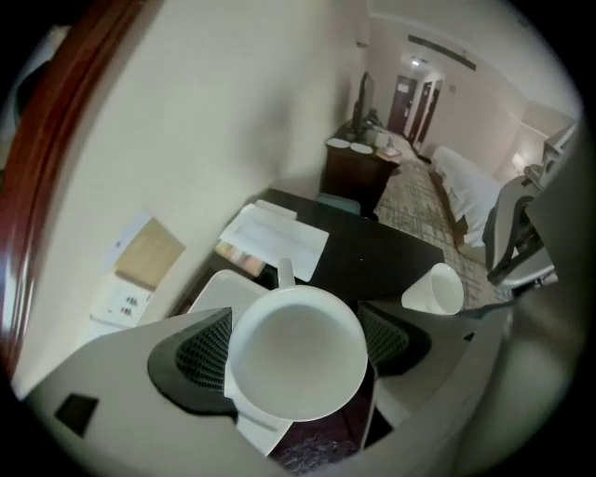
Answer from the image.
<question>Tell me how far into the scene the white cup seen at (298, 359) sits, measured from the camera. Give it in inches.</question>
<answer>about 3.0 in</answer>
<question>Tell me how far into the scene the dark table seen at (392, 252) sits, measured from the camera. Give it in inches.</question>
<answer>about 11.2 in</answer>
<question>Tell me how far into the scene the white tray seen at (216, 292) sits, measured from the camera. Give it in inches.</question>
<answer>about 9.0 in</answer>
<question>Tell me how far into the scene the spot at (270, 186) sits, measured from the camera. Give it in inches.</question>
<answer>about 17.5 in</answer>
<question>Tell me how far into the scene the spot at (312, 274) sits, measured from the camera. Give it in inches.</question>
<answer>about 9.8 in</answer>
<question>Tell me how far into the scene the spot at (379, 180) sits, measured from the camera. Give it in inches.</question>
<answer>about 33.0 in</answer>
